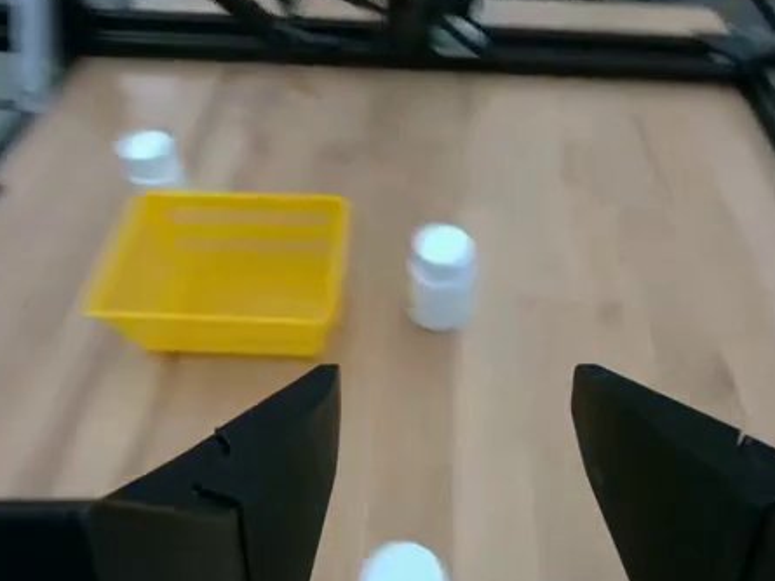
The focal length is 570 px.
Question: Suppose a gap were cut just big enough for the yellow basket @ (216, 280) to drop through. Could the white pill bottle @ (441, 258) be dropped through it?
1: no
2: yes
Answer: 2

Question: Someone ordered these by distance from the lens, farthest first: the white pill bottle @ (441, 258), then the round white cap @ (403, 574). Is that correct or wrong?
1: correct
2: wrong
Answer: 1

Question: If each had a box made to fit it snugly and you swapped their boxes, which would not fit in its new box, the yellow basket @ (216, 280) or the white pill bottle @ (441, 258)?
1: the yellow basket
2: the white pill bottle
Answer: 1

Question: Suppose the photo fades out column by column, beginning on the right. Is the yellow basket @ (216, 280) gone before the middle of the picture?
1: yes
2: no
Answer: 2

